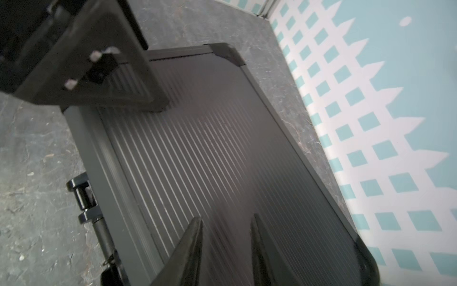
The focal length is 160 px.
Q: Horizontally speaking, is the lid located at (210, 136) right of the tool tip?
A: No.
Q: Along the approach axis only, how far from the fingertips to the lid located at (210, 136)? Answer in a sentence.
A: For the fingertips to be even with the lid located at (210, 136), the arm must advance 3.2 in.
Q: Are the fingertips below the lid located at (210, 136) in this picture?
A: Yes.
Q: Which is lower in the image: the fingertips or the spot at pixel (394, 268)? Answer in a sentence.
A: In the image, the spot at pixel (394, 268) appears lower than the fingertips.
